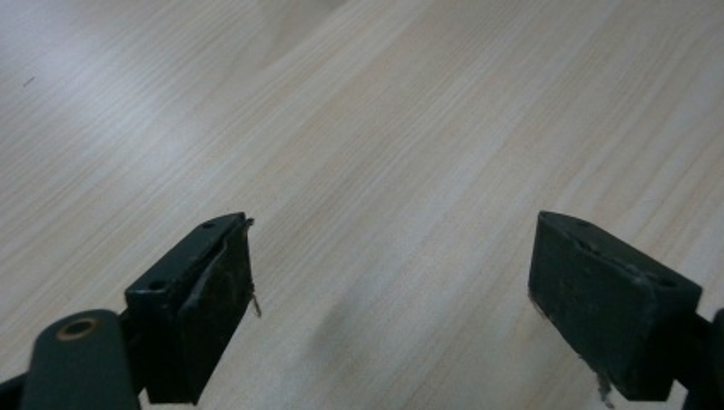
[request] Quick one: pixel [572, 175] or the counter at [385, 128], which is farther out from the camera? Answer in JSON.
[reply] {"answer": "counter at [385, 128]"}
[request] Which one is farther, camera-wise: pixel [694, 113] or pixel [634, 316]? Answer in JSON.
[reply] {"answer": "pixel [694, 113]"}
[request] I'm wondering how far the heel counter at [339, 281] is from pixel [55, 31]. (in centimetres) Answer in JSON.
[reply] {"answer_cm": null}
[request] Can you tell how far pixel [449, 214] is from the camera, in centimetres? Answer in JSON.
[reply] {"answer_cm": 13.8}
